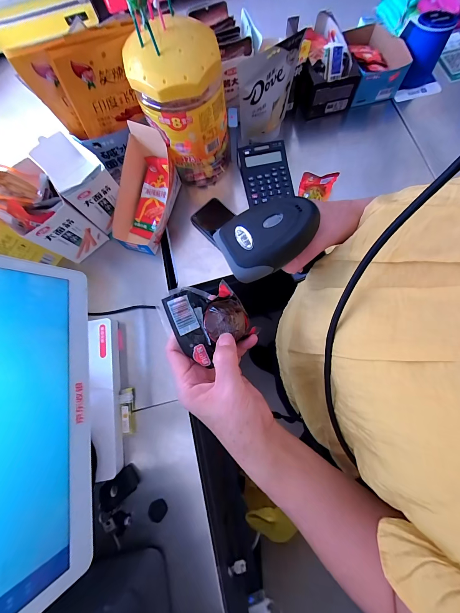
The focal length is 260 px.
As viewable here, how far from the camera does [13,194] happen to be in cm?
50.1

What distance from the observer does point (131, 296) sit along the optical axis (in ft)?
1.808

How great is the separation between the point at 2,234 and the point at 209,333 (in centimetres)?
41.3

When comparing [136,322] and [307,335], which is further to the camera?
[136,322]

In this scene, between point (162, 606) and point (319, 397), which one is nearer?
point (319, 397)

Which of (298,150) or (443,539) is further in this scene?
(298,150)

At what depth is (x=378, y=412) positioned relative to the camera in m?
0.186

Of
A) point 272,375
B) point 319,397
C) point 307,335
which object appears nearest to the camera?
point 307,335

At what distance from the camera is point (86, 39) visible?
13.31 inches

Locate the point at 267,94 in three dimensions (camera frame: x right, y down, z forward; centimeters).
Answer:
(7.4, -41.0, 45.7)

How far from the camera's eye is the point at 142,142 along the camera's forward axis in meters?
0.474

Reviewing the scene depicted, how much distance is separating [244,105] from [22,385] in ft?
1.821

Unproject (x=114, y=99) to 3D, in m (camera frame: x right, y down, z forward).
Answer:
(-0.195, -0.356, 0.421)

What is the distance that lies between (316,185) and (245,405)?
0.469 metres

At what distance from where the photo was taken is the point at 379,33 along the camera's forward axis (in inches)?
21.17

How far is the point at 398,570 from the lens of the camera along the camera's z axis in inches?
6.54

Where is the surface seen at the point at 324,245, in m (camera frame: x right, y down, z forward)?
(0.092, -0.061, 0.243)

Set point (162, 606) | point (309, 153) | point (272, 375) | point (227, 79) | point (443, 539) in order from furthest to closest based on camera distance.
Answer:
1. point (272, 375)
2. point (309, 153)
3. point (227, 79)
4. point (162, 606)
5. point (443, 539)

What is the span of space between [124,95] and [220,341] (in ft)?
1.537

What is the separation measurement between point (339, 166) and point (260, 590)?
1061mm

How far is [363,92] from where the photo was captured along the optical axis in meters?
0.533

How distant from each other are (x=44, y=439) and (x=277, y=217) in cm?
37.8

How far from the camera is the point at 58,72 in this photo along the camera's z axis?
356 mm
